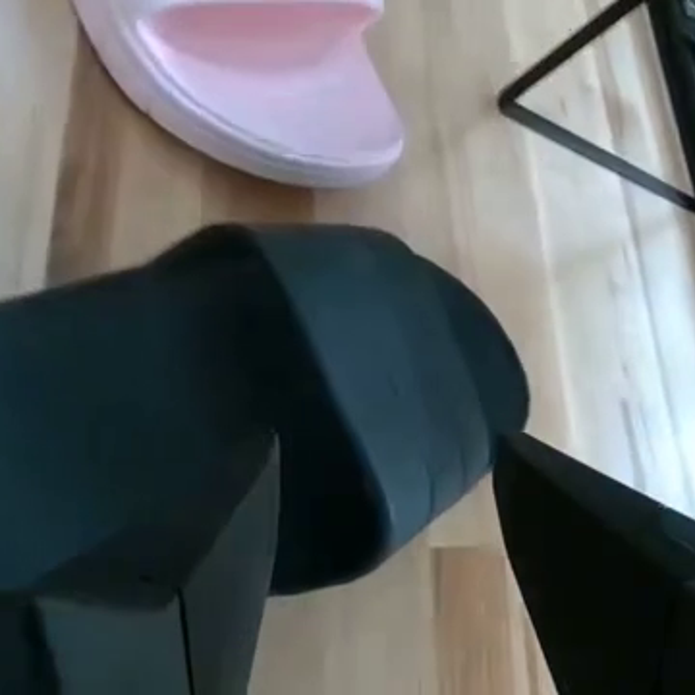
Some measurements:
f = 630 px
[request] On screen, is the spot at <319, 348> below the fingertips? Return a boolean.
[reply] False.
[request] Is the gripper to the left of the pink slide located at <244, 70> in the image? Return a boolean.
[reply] false
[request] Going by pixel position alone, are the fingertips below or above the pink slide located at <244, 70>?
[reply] The fingertips appear below the pink slide located at <244, 70> in the camera image.
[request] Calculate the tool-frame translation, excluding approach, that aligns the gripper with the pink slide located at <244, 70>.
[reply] It's 4.2cm left and 6.9cm up in the gripper's frame.
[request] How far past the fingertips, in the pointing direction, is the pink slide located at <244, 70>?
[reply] About 12.7cm, forward only.
